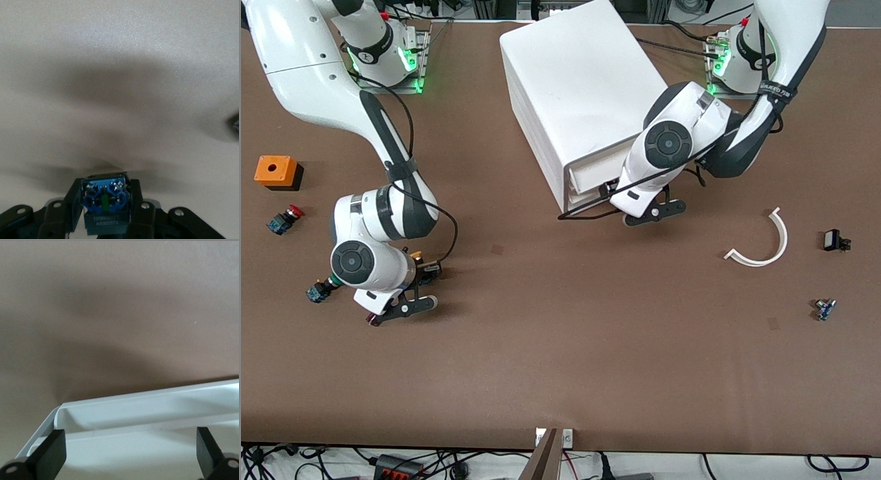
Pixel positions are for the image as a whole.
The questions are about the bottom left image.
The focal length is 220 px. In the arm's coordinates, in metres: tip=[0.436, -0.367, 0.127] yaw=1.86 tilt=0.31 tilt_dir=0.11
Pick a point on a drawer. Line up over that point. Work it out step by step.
Drawer: pixel (162, 424)
Going straight down, the gripper lands at: (143, 359)
Offset right in the image ≈ 0.023 m
Offset up in the image ≈ -0.038 m
Image right, in the arm's axes = (cos(yaw), sin(yaw)) = (cos(1.86), sin(1.86)) = (-0.285, 0.958)
Image up, in the arm's axes = (-sin(yaw), cos(yaw)) = (-0.958, -0.285)
Move = offset right × image right + offset up × image up = 0.023 × (-0.285, 0.958) + (-0.038) × (-0.958, -0.285) = (0.030, 0.033) m
New position = tip + move = (0.436, -0.367) + (0.030, 0.033) = (0.466, -0.334) m
Length of the move = √(0.030² + 0.033²) = 0.045 m
Lined up already (within 0.02 m)? 0.045 ≥ 0.02, so no
